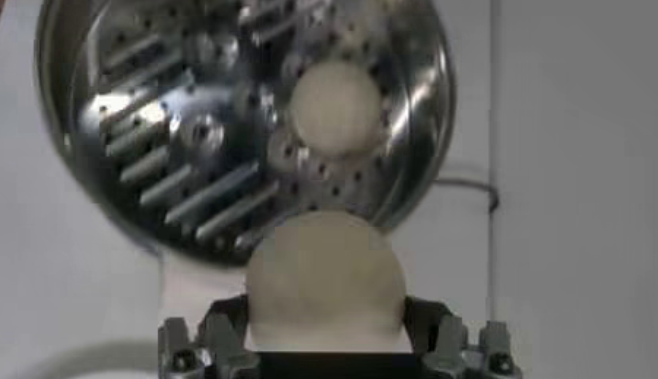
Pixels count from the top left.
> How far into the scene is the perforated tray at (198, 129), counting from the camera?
I'd say 38.2 cm.
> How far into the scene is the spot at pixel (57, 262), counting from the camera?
I'd say 46.4 cm.
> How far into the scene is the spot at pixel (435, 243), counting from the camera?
I'd say 57.3 cm.
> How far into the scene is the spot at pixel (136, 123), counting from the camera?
I'd say 37.0 cm.
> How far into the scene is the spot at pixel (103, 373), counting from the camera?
I'd say 42.8 cm.
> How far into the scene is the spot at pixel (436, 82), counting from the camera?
I'd say 37.2 cm.
